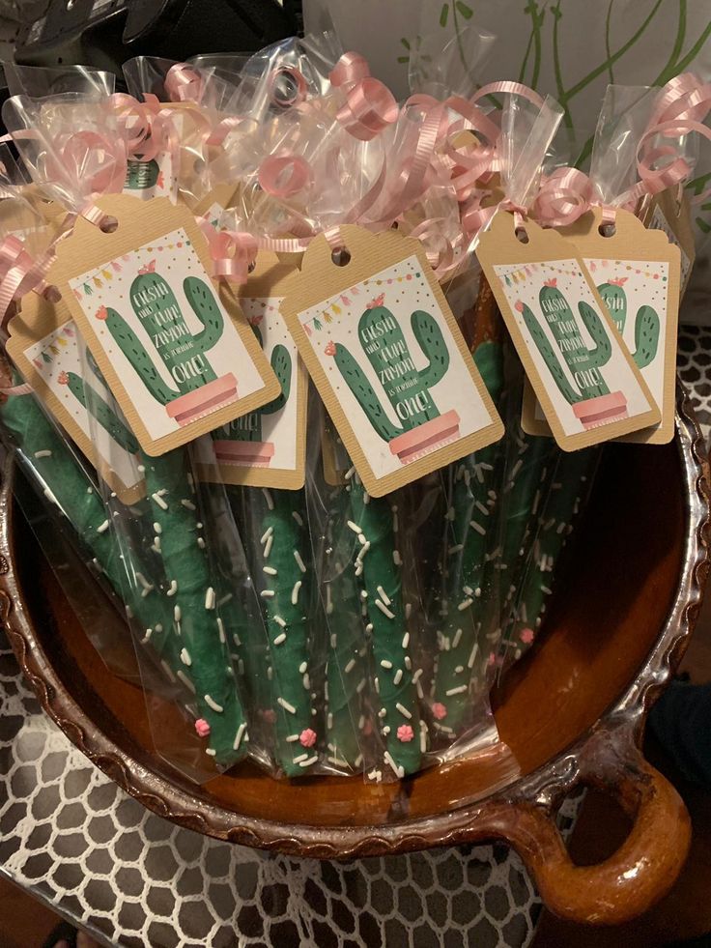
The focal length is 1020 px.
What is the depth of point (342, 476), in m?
0.455
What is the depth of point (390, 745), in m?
0.481
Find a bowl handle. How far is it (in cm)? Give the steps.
Location: (629, 861)
Edges: (555, 913), (658, 772)
Apparent size = √((658 − 555)² + (913 − 772)²) = 175 px
Actual size ≈ 6.5 cm
Depth = focal length × actual size / apparent size = 1020 × 6.5 / 175 = 37.9 cm
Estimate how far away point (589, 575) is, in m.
0.535
